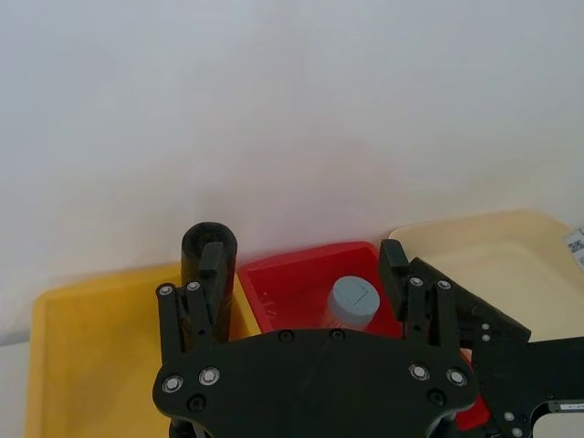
what is distance of the point at (222, 214) to the camera
Report lengths in millimeters. Just the number.

368

What's the camera's distance to the point at (334, 194)? Report lengths in millimeters. Just the number.

410

Depth difference? the point at (106, 301) vs. the point at (330, 385). Report lengths in millimeters. Just the number.

250

Give me the range from the camera to the point at (276, 274). Report lengths in millimeters. Just the number.

420

Find the distance between the point at (222, 214) and the point at (265, 264). Report lengths in millimeters. Just the number.

80

